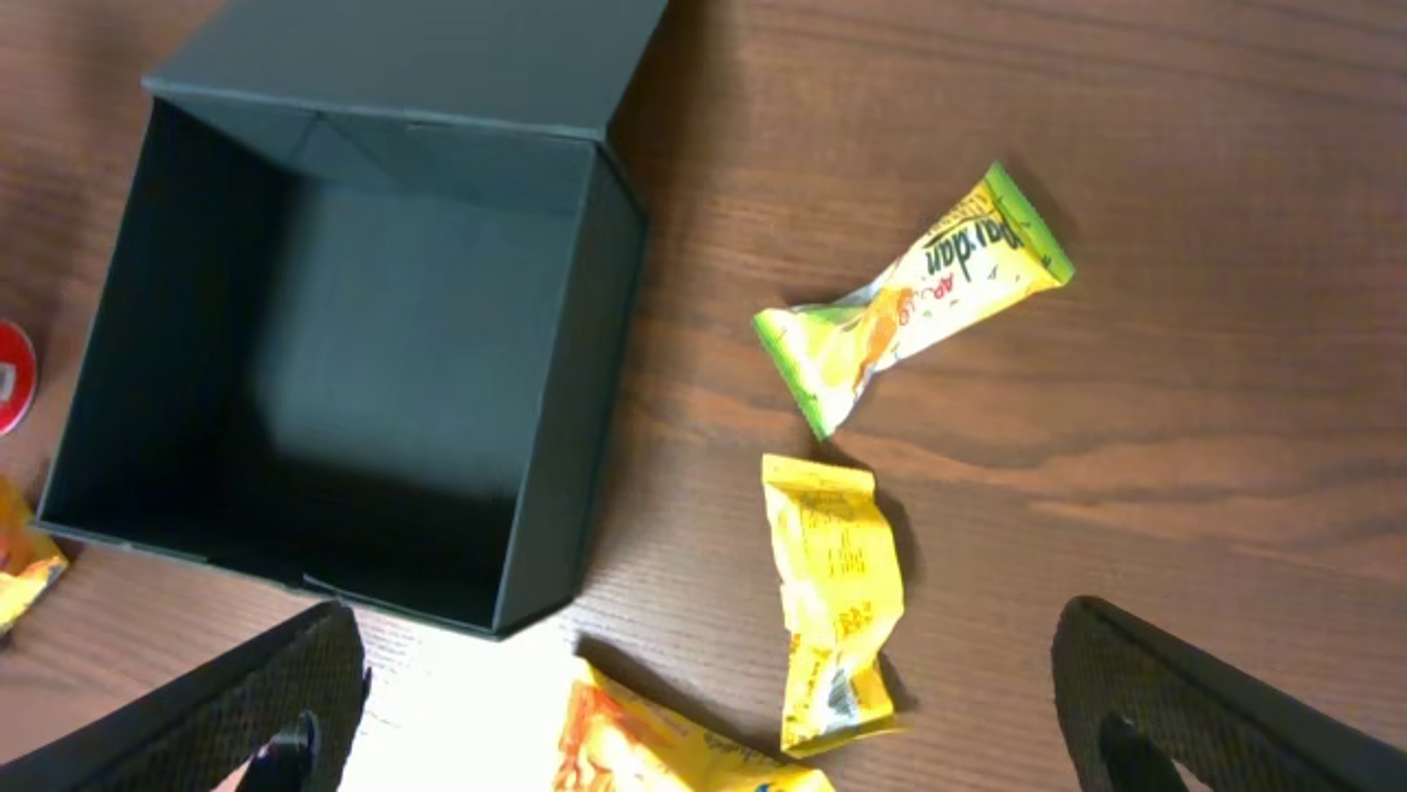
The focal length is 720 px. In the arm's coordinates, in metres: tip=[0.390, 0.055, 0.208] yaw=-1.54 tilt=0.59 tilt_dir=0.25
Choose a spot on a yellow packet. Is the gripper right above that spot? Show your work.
Yellow packet: pixel (832, 537)
Going straight down, the gripper lands at: (770, 551)
Error right in the image ~ 0.024 m
Error up in the image ~ 0.005 m
Image right, in the arm's axes = (cos(yaw), sin(yaw)) = (cos(-1.54), sin(-1.54)) = (0.031, -1.000)
Image up, in the arm's axes = (-sin(yaw), cos(yaw)) = (1.000, 0.031)
Move = error right * image right + error up * image up = 0.024 * (0.031, -1.000) + 0.005 * (1.000, 0.031) = (0.006, -0.024) m
New position = tip + move = (0.390, 0.055) + (0.006, -0.024) = (0.396, 0.031) m
Distance to move = sqrt(0.006**2 + (-0.024)**2) = 0.025 m
Lined up (within 0.02 m)? 0.025 >= 0.02, so no
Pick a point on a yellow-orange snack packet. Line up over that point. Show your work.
Yellow-orange snack packet: pixel (31, 559)
Going straight down, the gripper lands at: (770, 551)
Error right in the image ~ -0.358 m
Error up in the image ~ -0.012 m
Image right, in the arm's axes = (cos(yaw), sin(yaw)) = (cos(-1.54), sin(-1.54)) = (0.031, -1.000)
Image up, in the arm's axes = (-sin(yaw), cos(yaw)) = (1.000, 0.031)
Move = error right * image right + error up * image up = -0.358 * (0.031, -1.000) + (-0.012) * (1.000, 0.031) = (-0.023, 0.358) m
New position = tip + move = (0.390, 0.055) + (-0.023, 0.358) = (0.367, 0.413) m
Distance to move = sqrt((-0.023)**2 + 0.358**2) = 0.359 m
Lined up to begin with (within 0.02 m)? 0.359 >= 0.02, so no
